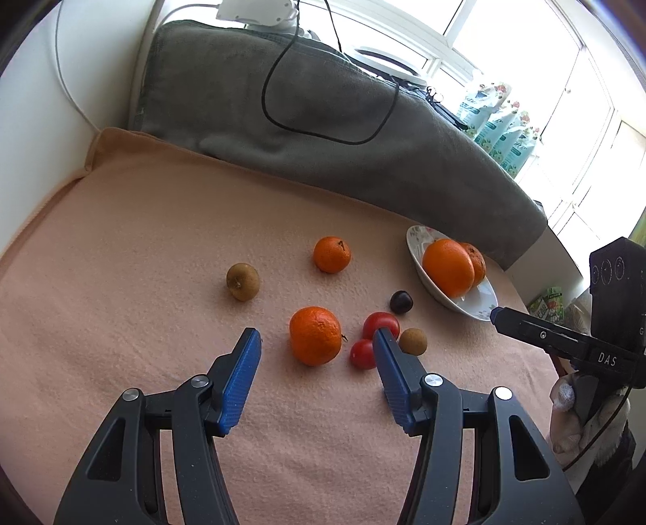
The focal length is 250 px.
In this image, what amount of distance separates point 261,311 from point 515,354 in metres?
0.375

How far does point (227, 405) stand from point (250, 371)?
30 millimetres

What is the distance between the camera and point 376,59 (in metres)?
0.510

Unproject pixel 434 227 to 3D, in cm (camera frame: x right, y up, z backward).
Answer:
(21.2, 7.4, -41.5)

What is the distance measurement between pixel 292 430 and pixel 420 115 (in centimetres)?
37.3

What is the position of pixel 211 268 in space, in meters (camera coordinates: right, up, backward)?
(-0.088, 0.000, -0.192)

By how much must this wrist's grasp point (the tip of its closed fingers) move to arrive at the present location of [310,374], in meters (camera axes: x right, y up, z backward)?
(-0.005, -0.040, -0.032)

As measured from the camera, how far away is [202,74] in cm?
21.6

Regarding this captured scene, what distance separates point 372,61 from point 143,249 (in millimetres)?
594

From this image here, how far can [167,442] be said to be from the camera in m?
0.093

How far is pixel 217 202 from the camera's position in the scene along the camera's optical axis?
25.2cm

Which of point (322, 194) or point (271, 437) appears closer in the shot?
point (271, 437)

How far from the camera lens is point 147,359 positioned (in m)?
0.120

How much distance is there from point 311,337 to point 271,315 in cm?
4.8

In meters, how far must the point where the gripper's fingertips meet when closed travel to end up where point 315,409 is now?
0.060

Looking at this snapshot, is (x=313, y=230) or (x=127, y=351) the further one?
(x=313, y=230)

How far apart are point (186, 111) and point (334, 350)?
1.103 ft

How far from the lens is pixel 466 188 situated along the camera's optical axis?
1.139 ft

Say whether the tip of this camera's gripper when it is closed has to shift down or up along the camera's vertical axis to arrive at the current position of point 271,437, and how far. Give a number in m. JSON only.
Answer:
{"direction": "down", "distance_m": 0.066}

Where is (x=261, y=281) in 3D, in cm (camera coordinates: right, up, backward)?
(-4.8, -1.1, -20.6)

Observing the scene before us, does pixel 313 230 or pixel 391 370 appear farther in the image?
pixel 313 230

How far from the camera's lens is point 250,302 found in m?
0.187

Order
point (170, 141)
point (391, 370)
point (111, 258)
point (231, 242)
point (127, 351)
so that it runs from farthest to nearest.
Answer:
point (170, 141), point (231, 242), point (111, 258), point (127, 351), point (391, 370)

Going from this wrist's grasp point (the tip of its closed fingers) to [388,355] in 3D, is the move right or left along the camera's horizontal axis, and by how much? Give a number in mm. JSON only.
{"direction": "right", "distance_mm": 29}

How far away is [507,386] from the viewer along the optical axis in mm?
222

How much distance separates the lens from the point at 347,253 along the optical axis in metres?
0.240

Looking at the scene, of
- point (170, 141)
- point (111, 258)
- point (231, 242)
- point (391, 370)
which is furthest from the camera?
point (170, 141)
